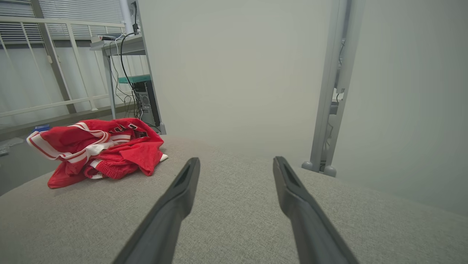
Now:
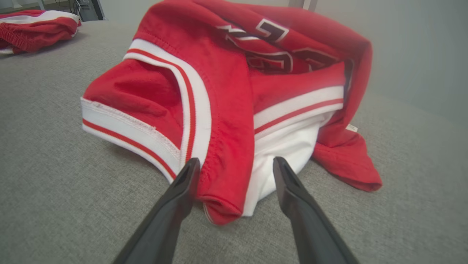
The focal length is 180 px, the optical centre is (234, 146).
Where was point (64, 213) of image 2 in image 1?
out of view
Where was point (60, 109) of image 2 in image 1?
hidden
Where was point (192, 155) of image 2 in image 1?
out of view
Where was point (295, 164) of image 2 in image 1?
out of view
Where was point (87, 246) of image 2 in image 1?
out of view
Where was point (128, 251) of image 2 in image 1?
on the gripper
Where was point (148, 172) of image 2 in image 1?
out of view
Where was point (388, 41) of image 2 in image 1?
[422, 145]
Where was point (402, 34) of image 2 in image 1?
[434, 138]
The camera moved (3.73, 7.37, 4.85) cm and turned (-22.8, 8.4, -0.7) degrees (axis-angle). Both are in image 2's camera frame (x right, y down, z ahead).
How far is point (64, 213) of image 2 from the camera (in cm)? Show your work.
In image 1: out of view, so can't triangulate
Depth by eye ≈ 11.5 cm
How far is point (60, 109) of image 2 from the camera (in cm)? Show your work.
In image 1: hidden, so can't triangulate
Depth by eye ≈ 18.0 cm
